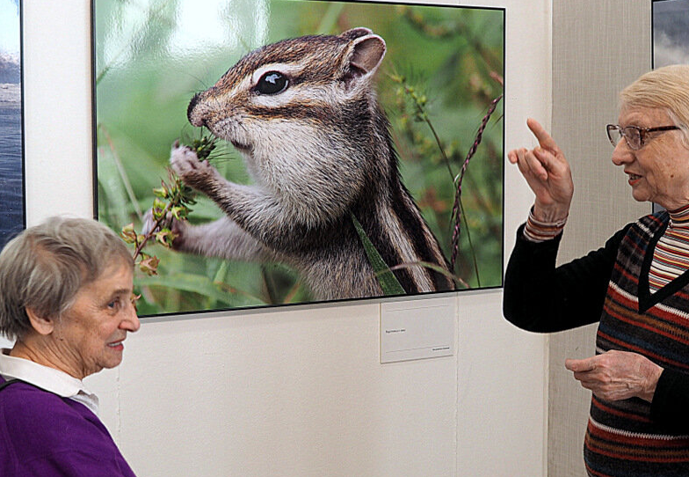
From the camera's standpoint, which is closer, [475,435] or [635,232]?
[635,232]

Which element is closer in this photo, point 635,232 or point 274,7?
point 635,232

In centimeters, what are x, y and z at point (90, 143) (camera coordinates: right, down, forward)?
(-61, -23, 227)

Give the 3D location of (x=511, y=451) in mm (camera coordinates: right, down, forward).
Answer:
(541, 685, 2991)

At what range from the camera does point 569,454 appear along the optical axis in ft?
9.77

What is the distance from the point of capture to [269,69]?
245 centimetres

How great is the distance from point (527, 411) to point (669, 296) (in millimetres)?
1405

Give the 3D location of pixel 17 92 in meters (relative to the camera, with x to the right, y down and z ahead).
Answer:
(-0.74, -0.33, 2.15)

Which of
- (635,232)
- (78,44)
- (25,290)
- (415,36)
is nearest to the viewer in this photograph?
(25,290)

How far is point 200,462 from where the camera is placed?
2.45 m

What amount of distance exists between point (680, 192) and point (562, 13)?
52.9 inches

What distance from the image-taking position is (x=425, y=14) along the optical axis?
2677mm

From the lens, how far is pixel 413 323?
8.98ft

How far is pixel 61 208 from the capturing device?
225 centimetres

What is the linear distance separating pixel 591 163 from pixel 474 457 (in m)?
0.98

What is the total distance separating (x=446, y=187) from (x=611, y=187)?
0.50 m

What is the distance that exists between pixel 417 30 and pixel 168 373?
3.84 ft

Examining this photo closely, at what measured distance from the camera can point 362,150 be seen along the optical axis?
2.59m

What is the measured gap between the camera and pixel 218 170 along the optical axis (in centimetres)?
240

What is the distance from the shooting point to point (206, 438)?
8.06ft

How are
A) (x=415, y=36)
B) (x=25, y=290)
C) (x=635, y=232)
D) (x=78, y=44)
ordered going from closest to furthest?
(x=25, y=290) → (x=635, y=232) → (x=78, y=44) → (x=415, y=36)

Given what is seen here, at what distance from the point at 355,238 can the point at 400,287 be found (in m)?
0.21
